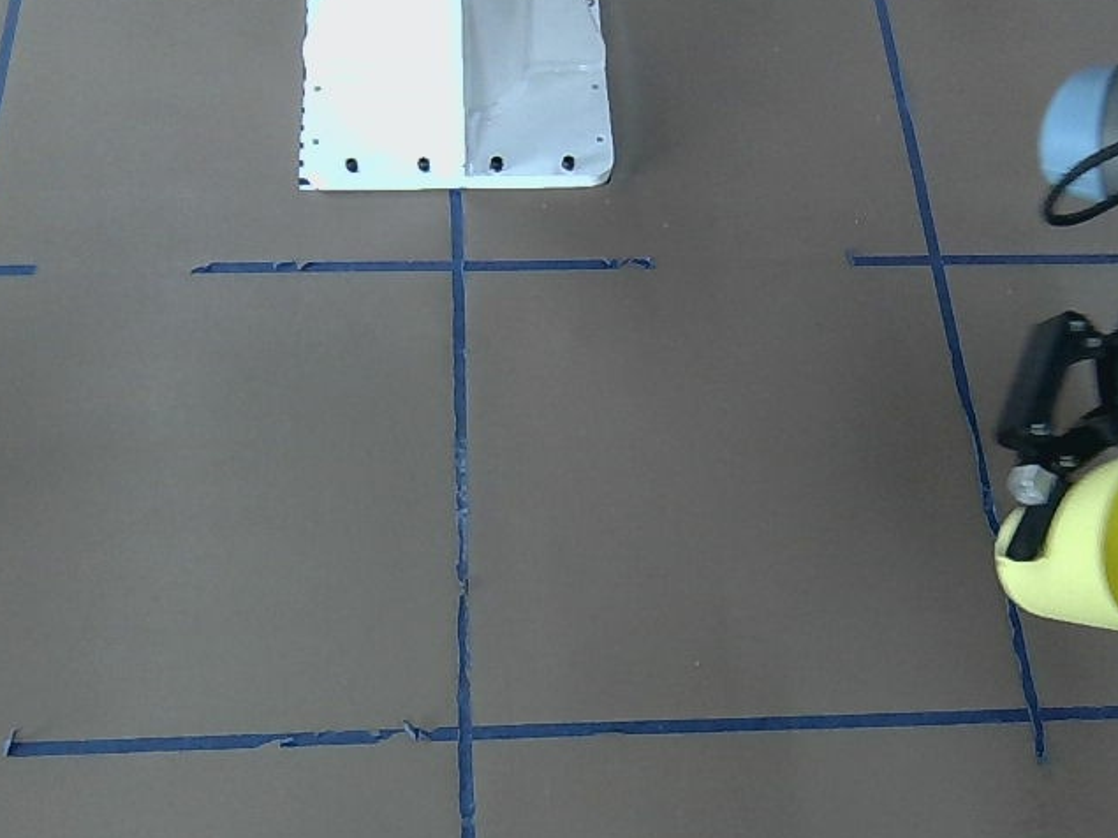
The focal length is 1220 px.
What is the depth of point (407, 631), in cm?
86.6
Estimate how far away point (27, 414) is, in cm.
92.1
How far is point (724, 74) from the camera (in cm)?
109.7
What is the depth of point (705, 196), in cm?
103.6
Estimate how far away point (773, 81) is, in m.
1.098
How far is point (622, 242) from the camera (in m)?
1.016
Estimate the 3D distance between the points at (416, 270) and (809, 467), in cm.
35.5
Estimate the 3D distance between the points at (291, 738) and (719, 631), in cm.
31.0
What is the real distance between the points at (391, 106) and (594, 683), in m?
0.544
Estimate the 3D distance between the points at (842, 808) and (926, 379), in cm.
36.4
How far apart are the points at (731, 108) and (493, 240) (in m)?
0.258
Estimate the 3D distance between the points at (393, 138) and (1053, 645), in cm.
67.0
